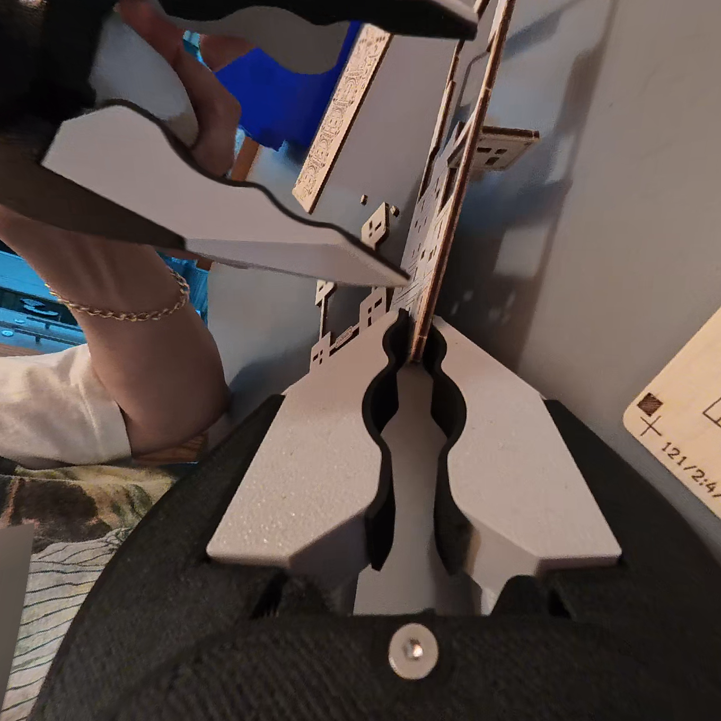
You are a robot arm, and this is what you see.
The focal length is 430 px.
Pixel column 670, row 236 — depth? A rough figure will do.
The camera is 10 cm from pixel column 670, row 236.
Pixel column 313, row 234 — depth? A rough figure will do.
The camera is 13 cm from pixel column 313, row 234.
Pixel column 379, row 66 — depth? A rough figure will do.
The camera is 33 cm from pixel column 379, row 66.
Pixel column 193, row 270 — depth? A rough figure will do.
The camera is 404 cm from pixel column 193, row 270.
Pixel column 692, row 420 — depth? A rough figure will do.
The camera is 8 cm from pixel column 692, row 420.
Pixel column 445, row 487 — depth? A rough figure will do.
The camera is 7 cm from pixel column 445, row 487.
